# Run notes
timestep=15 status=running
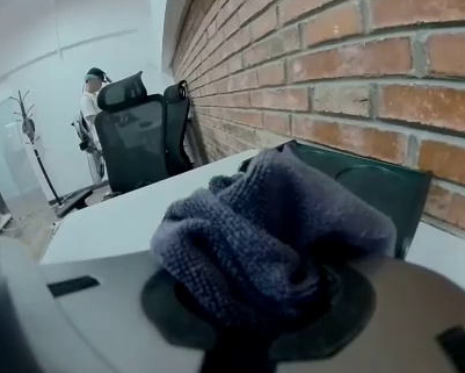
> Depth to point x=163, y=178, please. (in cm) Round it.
95 cm
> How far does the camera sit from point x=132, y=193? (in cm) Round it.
47 cm
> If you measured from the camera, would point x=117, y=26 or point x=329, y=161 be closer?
point x=329, y=161
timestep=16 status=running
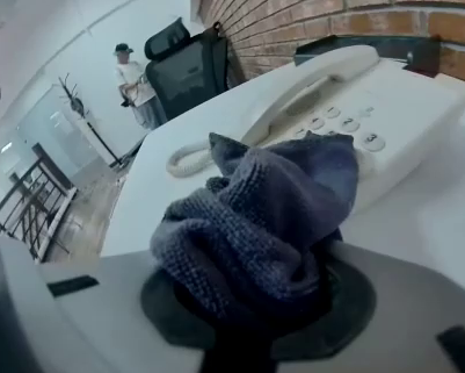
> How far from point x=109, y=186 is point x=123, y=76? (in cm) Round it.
186 cm
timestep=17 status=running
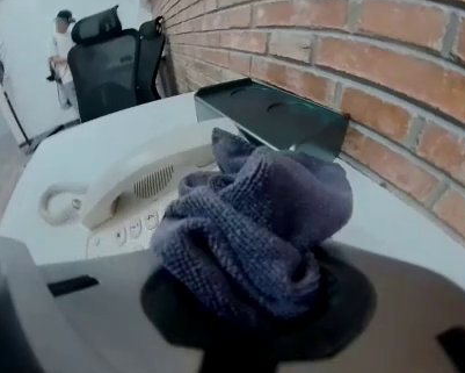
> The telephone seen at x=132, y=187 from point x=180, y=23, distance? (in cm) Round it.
104 cm
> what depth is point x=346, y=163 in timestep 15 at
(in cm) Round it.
22 cm
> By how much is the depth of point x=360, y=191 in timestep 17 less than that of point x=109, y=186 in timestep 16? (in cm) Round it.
268 cm
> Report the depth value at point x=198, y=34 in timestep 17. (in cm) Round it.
54 cm
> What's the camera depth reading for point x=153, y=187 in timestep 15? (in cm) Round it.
48 cm
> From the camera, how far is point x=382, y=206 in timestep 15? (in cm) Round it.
15 cm
